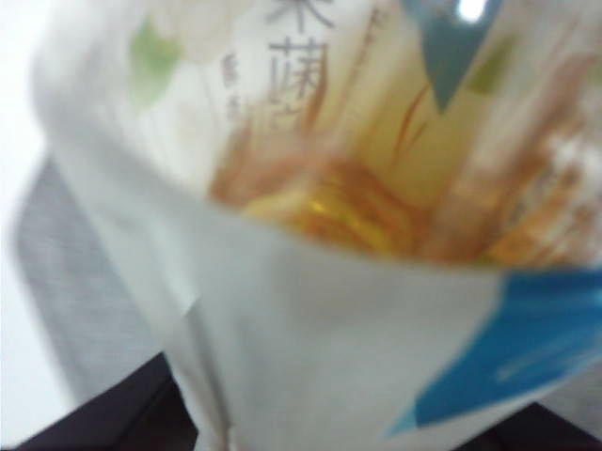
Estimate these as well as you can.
<question>Which object lies further away from the lens, pixel x=99, y=63 or pixel x=229, y=349?</question>
<answer>pixel x=99, y=63</answer>
<question>Please report the distance between the lens and pixel x=375, y=283. Give it in centimetres.</question>
<answer>approximately 17.4 cm</answer>
<question>Do you think pixel x=303, y=385 or pixel x=101, y=29 is closer to the camera?</question>
<answer>pixel x=303, y=385</answer>
<question>How far from the camera would you say pixel x=412, y=274 is, in centimetres?</question>
<answer>approximately 19.2 cm</answer>
<question>Give me the depth of pixel x=299, y=358. Give it in centimetres.</question>
<answer>approximately 7.7 cm</answer>
